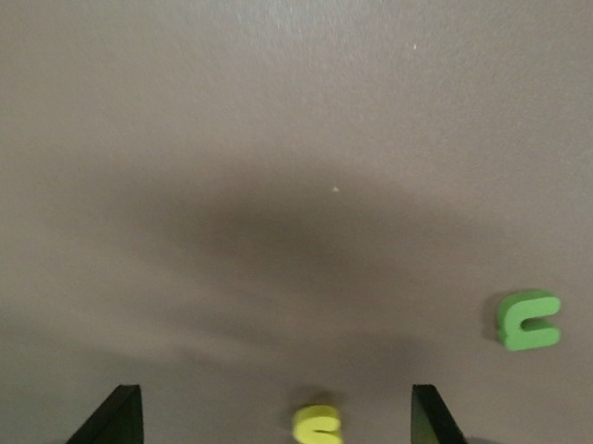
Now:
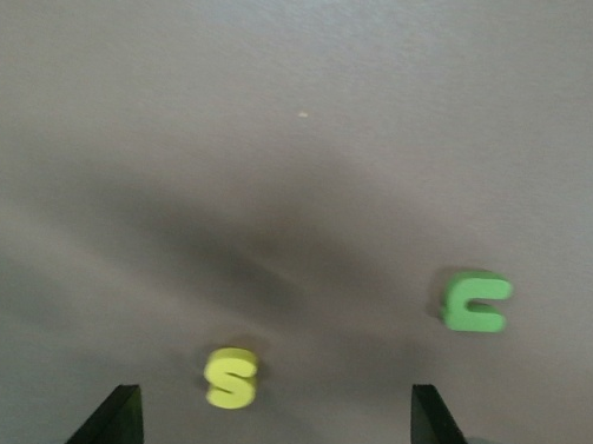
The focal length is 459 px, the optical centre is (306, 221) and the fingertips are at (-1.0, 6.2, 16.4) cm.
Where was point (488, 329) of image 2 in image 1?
[545, 343]
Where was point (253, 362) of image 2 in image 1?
[336, 416]
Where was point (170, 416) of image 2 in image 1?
out of view
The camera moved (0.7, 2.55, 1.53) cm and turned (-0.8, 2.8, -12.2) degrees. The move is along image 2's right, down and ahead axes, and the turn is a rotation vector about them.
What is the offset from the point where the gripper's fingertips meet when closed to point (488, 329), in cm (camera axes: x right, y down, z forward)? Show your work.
Same point in image 1: (545, 343)
Lens distortion: small
With the camera's turn undone = (545, 343) rotated by (0.8, -2.8, 12.2) degrees = (487, 378)
Shift in y = 378 − 329 = 49 px
Pixels from centre = 378 − 221 = 157 px
Depth = (focal length × move down − pixels from centre × move ahead) / shift = (459 × 2.55 − 157 × 1.53) / 49 = (1170.45 − 240.21) / 49 = 930.24 / 49 = 19.0 cm
Right of the camera = (x − centre x) × depth / focal length = (488 − 306) × 19.0 / 459 = 7.5 cm
Down from the camera = (y − centre y) × depth / focal length = (329 − 221) × 19.0 / 459 = 4.5 cm
Offset = (right, down, depth) − fingertips = (7.5, 4.5, 19.0) − (-1.0, 6.2, 16.4) = (8.5, -1.7, 2.6) cm
Between the fingers? no
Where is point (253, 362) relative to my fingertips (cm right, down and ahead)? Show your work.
Same point in image 1: (336, 416)
Lens distortion: small
With the camera's turn undone = (336, 416) rotated by (0.8, -2.8, 12.2) degrees = (273, 408)
Shift in y = 408 − 362 = 46 px
Pixels from centre = 408 − 221 = 187 px
Depth = (focal length × move down − pixels from centre × move ahead) / shift = (459 × 2.55 − 187 × 1.53) / 46 = (1170.45 − 286.11) / 46 = 884.34 / 46 = 19.2 cm
Right of the camera = (x − centre x) × depth / focal length = (253 − 306) × 19.2 / 459 = -2.2 cm
Down from the camera = (y − centre y) × depth / focal length = (362 − 221) × 19.2 / 459 = 5.9 cm
Offset = (right, down, depth) − fingertips = (-2.2, 5.9, 19.2) − (-1.0, 6.2, 16.4) = (-1.2, -0.3, 2.8) cm
Between the fingers? no
